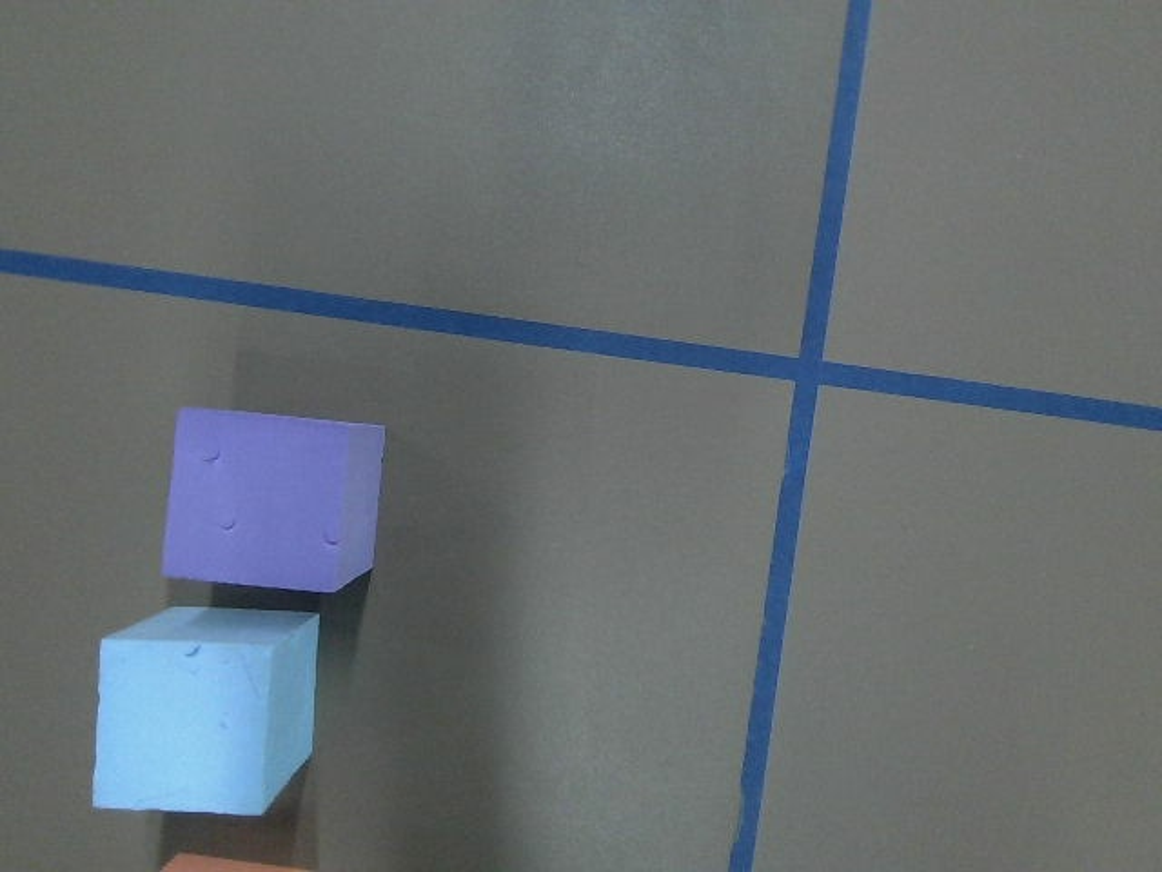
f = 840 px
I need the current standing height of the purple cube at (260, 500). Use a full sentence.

As it sits, the purple cube at (260, 500) is 6.2 cm tall.

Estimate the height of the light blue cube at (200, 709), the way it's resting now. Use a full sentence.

In this pose, the height of the light blue cube at (200, 709) is 6.6 cm.

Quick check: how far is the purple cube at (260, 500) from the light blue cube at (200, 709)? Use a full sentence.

The purple cube at (260, 500) and the light blue cube at (200, 709) sit about 7.6 cm from each other.

